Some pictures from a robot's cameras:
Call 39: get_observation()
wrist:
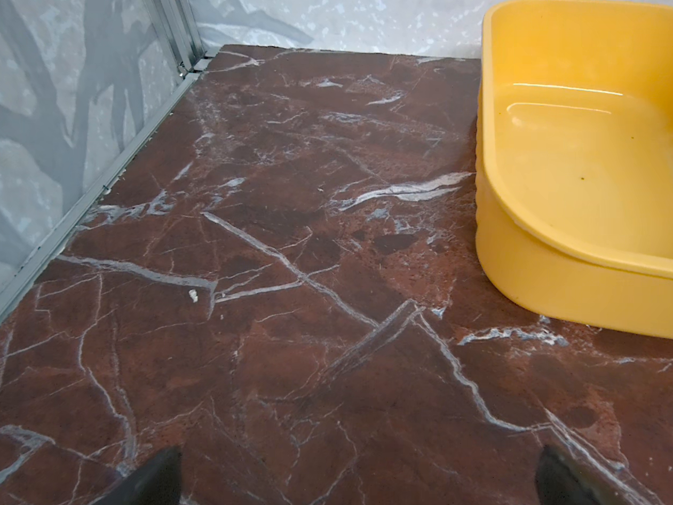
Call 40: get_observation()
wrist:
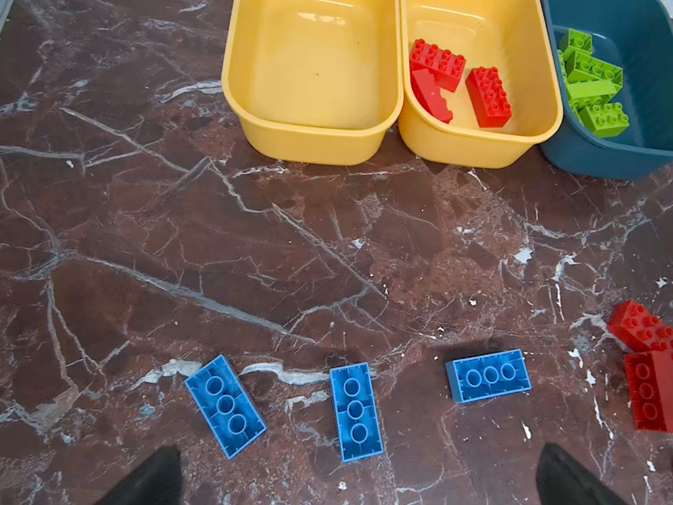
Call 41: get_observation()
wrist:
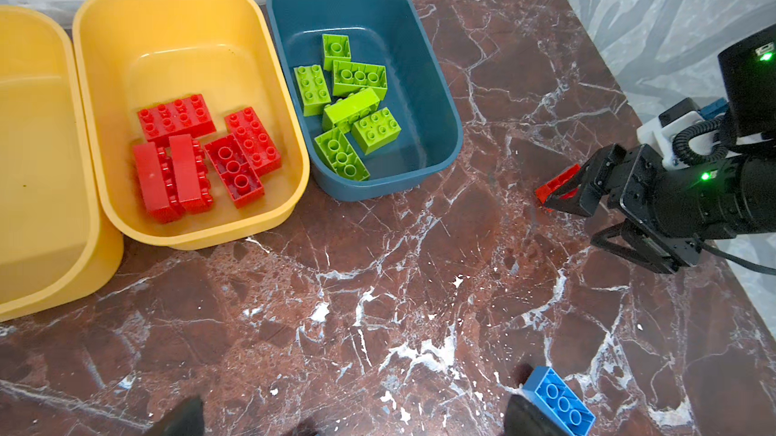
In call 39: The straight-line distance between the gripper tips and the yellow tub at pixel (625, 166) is 27.3 centimeters.
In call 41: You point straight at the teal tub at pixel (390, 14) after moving 5.1 centimeters to the right and 15.3 centimeters up.
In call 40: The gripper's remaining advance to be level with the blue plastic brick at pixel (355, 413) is 14.6 centimeters.
